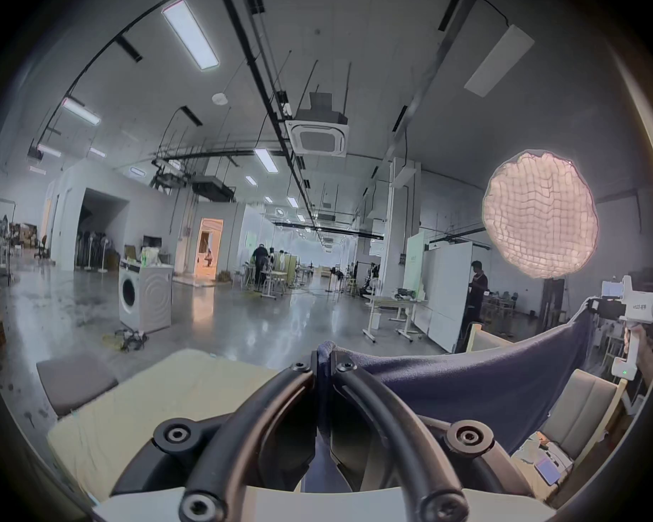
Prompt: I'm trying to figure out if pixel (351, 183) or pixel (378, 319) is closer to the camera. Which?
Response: pixel (378, 319)

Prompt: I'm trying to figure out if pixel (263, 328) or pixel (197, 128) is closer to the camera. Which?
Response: pixel (263, 328)

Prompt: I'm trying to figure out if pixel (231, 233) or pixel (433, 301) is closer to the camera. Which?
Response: pixel (433, 301)

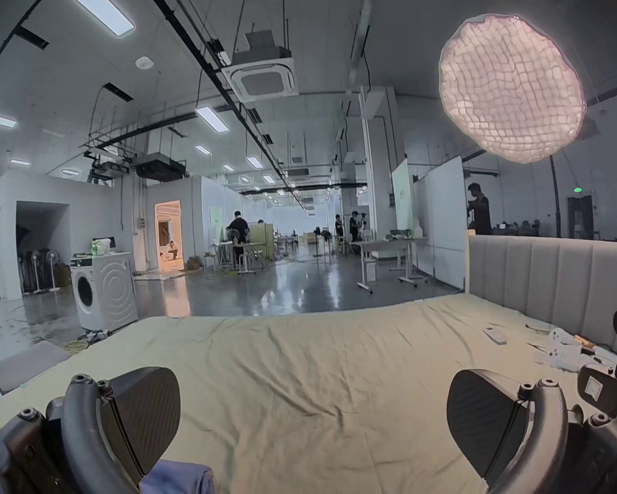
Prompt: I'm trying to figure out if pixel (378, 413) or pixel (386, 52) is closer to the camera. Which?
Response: pixel (378, 413)

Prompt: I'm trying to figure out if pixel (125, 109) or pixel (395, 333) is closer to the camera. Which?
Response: pixel (395, 333)

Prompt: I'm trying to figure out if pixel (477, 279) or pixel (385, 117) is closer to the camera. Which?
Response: pixel (477, 279)

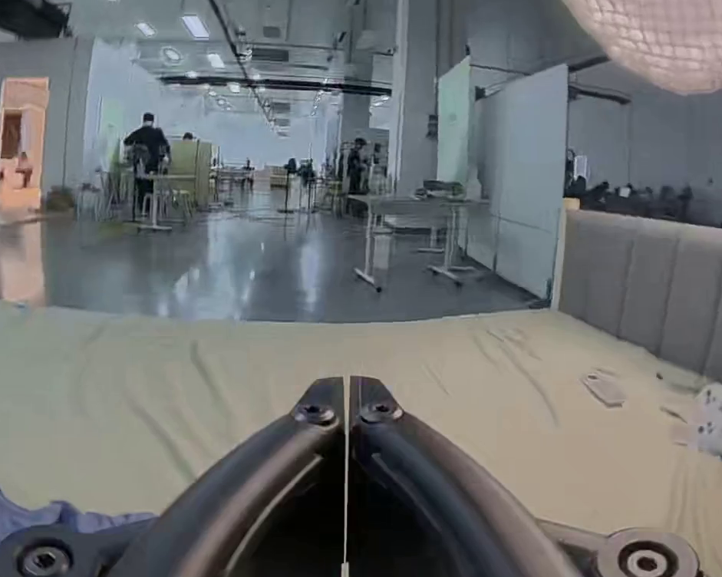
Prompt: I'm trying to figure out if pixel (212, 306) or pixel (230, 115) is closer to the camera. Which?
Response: pixel (212, 306)

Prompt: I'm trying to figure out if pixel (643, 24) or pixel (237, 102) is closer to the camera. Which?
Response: pixel (643, 24)

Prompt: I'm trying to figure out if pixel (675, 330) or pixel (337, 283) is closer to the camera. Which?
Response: pixel (675, 330)

